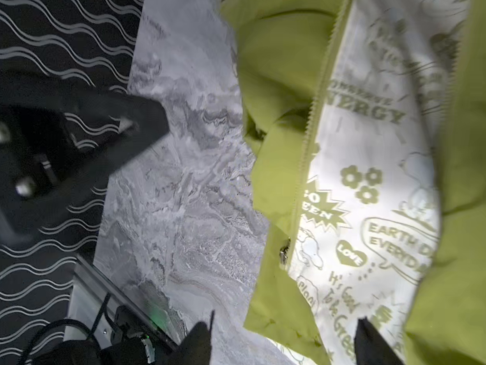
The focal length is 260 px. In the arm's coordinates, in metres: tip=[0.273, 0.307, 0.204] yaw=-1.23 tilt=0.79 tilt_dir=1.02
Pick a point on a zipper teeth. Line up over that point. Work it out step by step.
Zipper teeth: at (330, 57)
Spot straight below the gripper: (374, 269)
Error right in the picture ≈ -0.011 m
Error up in the picture ≈ 0.149 m
Picture right, in the arm's axes = (cos(yaw), sin(yaw)) = (cos(-1.23), sin(-1.23)) = (0.334, -0.942)
Picture up, in the arm's axes = (-sin(yaw), cos(yaw)) = (0.942, 0.334)
Move = error right × picture right + error up × picture up = -0.011 × (0.334, -0.942) + 0.149 × (0.942, 0.334) = (0.137, 0.060) m
Goal = tip + move = (0.273, 0.307) + (0.137, 0.060) = (0.410, 0.367) m
Distance to move = √(0.137² + 0.060²) = 0.150 m
Lined up before moving (within 0.02 m)? 0.150 ≥ 0.02, so no
